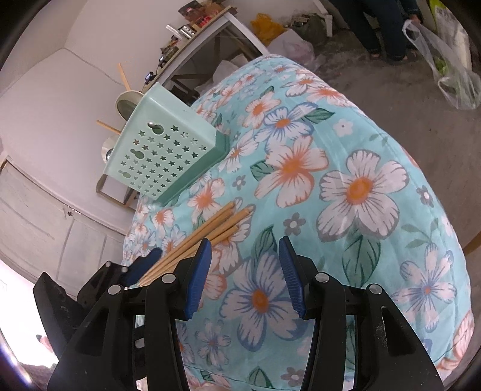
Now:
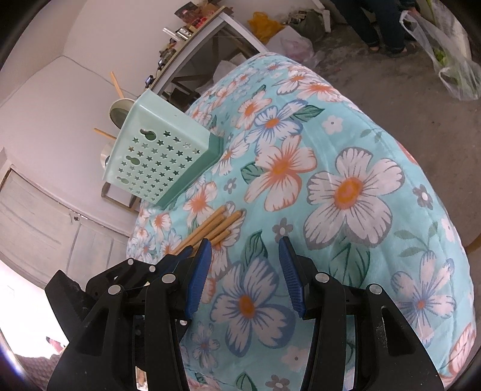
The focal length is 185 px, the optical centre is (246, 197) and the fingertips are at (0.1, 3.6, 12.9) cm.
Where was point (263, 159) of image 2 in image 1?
[273, 158]
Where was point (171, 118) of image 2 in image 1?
[179, 113]
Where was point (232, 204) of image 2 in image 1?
[240, 200]
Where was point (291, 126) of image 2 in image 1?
[302, 127]
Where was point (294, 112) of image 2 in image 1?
[305, 114]
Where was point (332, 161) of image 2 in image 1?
[343, 162]
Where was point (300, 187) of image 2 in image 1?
[312, 184]
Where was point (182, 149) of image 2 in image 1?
[189, 145]
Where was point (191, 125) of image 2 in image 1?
[199, 122]
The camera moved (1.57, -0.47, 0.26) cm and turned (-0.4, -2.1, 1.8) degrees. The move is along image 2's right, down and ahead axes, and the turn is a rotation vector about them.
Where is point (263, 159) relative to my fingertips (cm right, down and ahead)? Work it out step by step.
In image 1: (273, 158)
Lens distortion: small
Without the rotation = (273, 158) rotated by (0.4, 2.1, -1.8) degrees = (279, 155)
Shift in x = 279 - 263 = 16 px
Pixels from centre = 279 - 246 = 33 px
Depth = (focal length · move right - pixels from centre · move ahead) / shift = (185 · 1.57 - 33 · 0.26) / 16 = (290.45 - 8.58) / 16 = 281.87 / 16 = 17.6 cm
Right of the camera = (x - centre x) · depth / focal length = (263 - 246) · 17.6 / 185 = 1.6 cm
Down from the camera = (y - centre y) · depth / focal length = (159 - 197) · 17.6 / 185 = -3.6 cm
From the fingertips = (right, down, depth) - fingertips = (1.6, -3.6, 17.6) - (0.1, 3.6, 12.9) = (1.5, -7.2, 4.7) cm
If I closed now, would that point be between the fingertips? no
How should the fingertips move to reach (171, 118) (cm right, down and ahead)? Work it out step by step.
In image 1: (179, 113)
Lens distortion: too large to triangulate
Estimated depth ≈ 20.6 cm
Right of the camera ≈ -9.5 cm
Down from the camera ≈ -10.0 cm
From the fingertips = (right, down, depth) - fingertips = (-9.5, -10.0, 20.6) - (0.1, 3.6, 12.9) = (-9.6, -13.6, 7.7) cm
If I closed now, would that point be between the fingertips? no
